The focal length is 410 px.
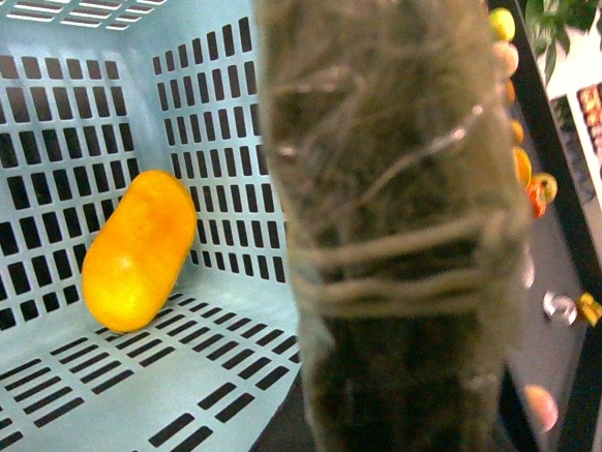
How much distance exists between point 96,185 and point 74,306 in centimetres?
8.9

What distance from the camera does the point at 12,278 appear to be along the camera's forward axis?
27.1cm

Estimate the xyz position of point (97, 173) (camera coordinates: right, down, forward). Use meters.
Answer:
(-0.152, -0.039, 0.311)

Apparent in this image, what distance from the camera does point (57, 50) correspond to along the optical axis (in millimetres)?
284

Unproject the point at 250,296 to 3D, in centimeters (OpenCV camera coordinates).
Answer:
(-3.7, 5.2, 30.9)

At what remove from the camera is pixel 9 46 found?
0.863 feet

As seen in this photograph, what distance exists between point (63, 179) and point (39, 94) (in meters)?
0.058

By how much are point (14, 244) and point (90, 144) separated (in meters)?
0.086

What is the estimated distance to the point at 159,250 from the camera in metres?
0.297

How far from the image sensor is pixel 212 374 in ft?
0.785

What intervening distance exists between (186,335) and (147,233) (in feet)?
0.256

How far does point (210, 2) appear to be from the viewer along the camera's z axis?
26.5 centimetres

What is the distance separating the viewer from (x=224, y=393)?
0.224 metres

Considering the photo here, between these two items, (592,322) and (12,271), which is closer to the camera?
(12,271)

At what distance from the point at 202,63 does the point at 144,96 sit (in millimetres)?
67

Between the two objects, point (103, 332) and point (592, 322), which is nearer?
point (103, 332)

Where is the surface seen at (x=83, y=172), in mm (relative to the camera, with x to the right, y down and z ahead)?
(-159, -39, 303)

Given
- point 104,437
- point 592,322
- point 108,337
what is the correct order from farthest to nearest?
point 592,322
point 108,337
point 104,437

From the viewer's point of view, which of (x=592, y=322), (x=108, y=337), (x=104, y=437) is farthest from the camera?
(x=592, y=322)

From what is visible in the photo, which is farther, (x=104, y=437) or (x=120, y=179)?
(x=120, y=179)

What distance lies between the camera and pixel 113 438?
20.3 cm

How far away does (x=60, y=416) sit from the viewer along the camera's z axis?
220 millimetres

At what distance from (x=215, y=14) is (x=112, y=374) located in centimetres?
23.3
